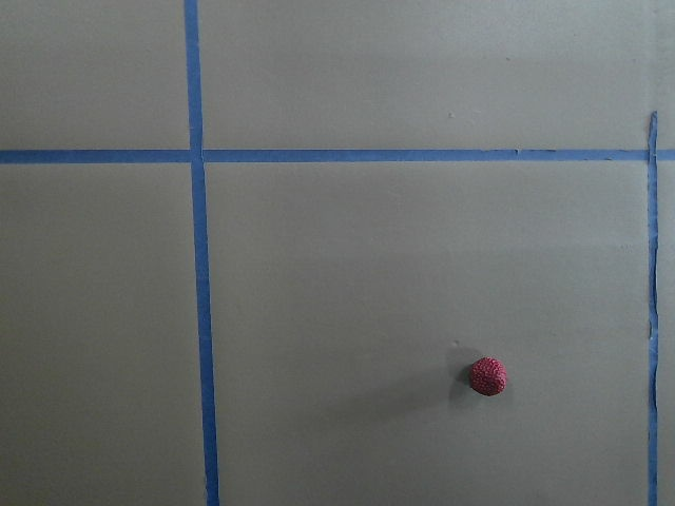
Please compare the spot at pixel (552, 296) and the spot at pixel (95, 320) and say which is nearer to the camera.
a: the spot at pixel (95, 320)
b: the spot at pixel (552, 296)
a
Could you work out the distance between the spot at pixel (402, 312) and the spot at pixel (479, 333)?
a: 4.9 cm
b: 7.1 cm
c: 3.3 cm
b
Depth to the spot at pixel (369, 93), please.
a: 20.3 cm
b: 75.6 cm
c: 39.2 cm
c
How far away from the viewer does the spot at pixel (659, 35) sit?
a: 5.3 cm
b: 43.8 cm
c: 21.7 cm
d: 10.7 cm
b
How far would I have to move to get from the spot at pixel (552, 296) to the spot at pixel (659, 35) in a straight line?
a: 25.6 cm
b: 13.7 cm
a
